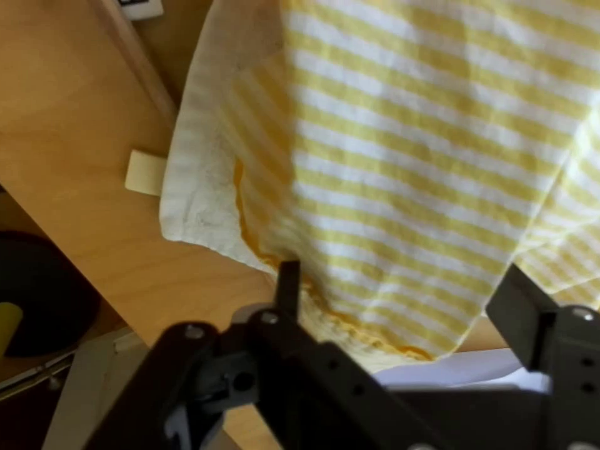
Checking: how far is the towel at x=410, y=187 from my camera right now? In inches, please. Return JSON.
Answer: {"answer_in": 5.1}
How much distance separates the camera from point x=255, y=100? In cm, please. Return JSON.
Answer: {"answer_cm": 14.0}
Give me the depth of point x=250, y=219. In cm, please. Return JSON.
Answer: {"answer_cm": 16.1}
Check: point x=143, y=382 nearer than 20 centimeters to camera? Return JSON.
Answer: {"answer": true}
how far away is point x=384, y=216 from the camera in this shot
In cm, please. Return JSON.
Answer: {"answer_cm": 13.5}
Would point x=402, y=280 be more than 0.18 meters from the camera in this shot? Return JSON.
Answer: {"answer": false}
